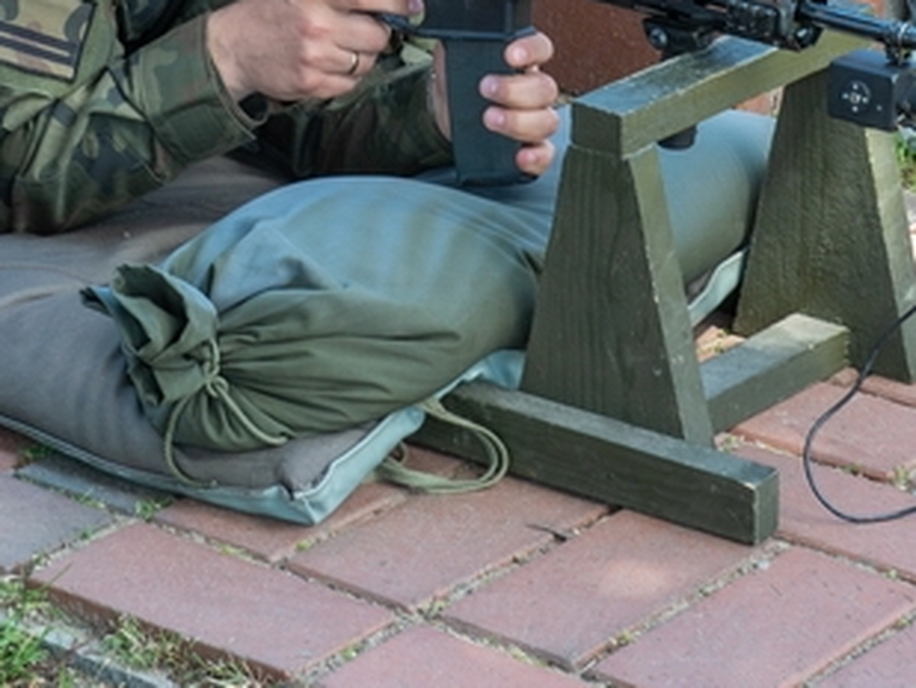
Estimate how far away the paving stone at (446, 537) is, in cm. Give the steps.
Edge pixels: (290, 563), (603, 509)
Physical size ≈ 29.9 cm
Size in pixels = √((603 - 290)² + (563 - 509)²) = 318 px
Focal length ≈ 6350 px
Distance = focal length · physical size / size in pixels = 6350 · 29.9 / 318 = 597.1 cm
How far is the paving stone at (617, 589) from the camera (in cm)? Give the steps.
Edge pixels: (448, 614), (748, 551)
Physical size ≈ 28.1 cm
Size in pixels = √((748 - 448)² + (614 - 551)²) = 307 px
Distance = focal length · physical size / size in pixels = 6350 · 28.1 / 307 = 581.2 cm
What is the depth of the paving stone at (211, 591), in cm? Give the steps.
Edge pixels: (33, 577), (388, 615)
Physical size ≈ 32.4 cm
Size in pixels = √((388 - 33)² + (615 - 577)²) = 357 px
Distance = focal length · physical size / size in pixels = 6350 · 32.4 / 357 = 576.3 cm
